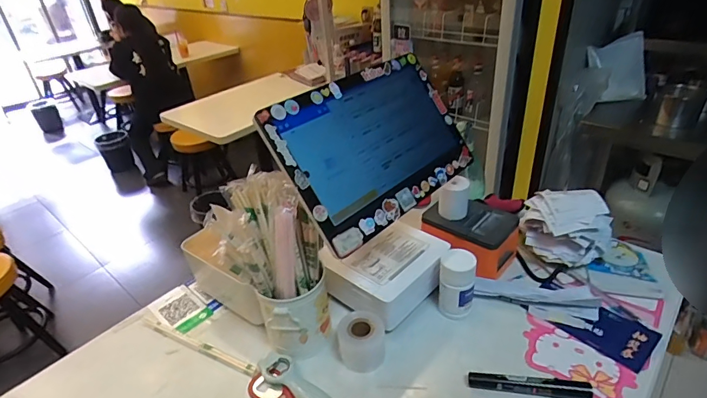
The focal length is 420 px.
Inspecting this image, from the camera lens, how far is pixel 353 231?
18.84 inches

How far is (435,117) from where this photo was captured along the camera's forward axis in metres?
0.610

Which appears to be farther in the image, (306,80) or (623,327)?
(306,80)

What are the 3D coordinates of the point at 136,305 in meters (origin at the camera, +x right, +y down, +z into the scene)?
(-1.109, 0.543, 2.153)

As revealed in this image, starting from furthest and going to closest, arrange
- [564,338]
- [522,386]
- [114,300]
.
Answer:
[114,300] > [564,338] > [522,386]

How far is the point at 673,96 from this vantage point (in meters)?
1.392

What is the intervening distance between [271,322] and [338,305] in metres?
0.141

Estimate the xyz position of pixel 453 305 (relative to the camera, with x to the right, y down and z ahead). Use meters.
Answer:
(0.143, 0.152, 0.605)

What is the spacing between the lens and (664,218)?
1.478 meters

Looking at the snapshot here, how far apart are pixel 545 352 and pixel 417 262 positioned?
0.665 ft

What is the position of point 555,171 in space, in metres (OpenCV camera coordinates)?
(0.845, -0.117, 1.768)

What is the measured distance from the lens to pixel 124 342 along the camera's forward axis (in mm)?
619

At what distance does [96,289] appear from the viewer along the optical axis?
7.149 ft

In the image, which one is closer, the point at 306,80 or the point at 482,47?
the point at 482,47

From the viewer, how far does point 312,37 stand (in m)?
2.119

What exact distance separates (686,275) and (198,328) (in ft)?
5.209

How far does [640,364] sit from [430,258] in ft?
0.957

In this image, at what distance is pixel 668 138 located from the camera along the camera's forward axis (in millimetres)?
1399

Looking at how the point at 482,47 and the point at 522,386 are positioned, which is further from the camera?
the point at 482,47

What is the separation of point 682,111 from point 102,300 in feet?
8.546

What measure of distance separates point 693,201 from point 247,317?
5.076ft

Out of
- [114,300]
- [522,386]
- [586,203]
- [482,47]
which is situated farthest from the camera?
[114,300]

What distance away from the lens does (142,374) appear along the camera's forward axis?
22.55 inches
